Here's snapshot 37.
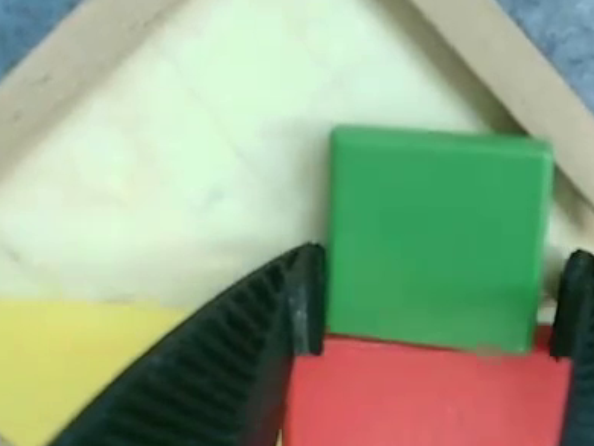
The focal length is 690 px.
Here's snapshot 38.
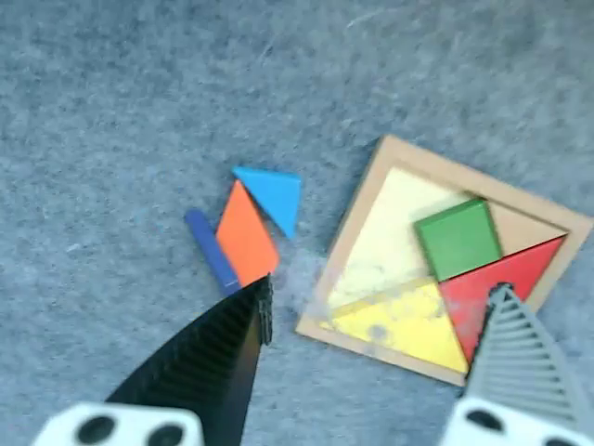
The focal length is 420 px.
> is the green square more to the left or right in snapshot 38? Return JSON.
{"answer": "right"}
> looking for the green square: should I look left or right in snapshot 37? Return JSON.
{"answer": "right"}
